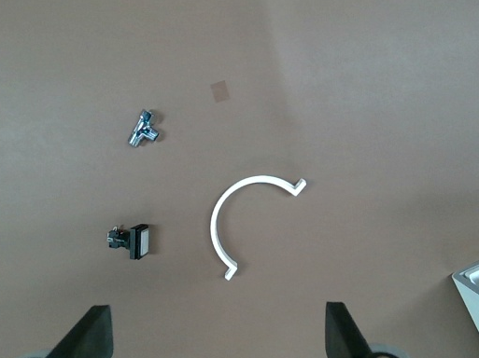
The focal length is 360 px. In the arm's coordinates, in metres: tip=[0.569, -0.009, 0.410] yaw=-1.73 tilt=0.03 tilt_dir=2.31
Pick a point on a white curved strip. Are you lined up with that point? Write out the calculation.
White curved strip: at (216, 220)
Spot straight below the gripper: (241, 185)
Offset right in the image ≈ -0.042 m
Offset up in the image ≈ -0.057 m
Image right, in the arm's axes = (cos(yaw), sin(yaw)) = (cos(-1.73), sin(-1.73)) = (-0.159, -0.987)
Image up, in the arm's axes = (-sin(yaw), cos(yaw)) = (0.987, -0.159)
Move = offset right * image right + offset up * image up = -0.042 * (-0.159, -0.987) + (-0.057) * (0.987, -0.159) = (-0.050, 0.051) m
Target = tip + move = (0.569, -0.009) + (-0.050, 0.051) = (0.519, 0.042) m
Length of the move = sqrt((-0.050)^2 + 0.051^2) = 0.071 m
Lined up (within 0.02 m)? 0.071 >= 0.02, so no
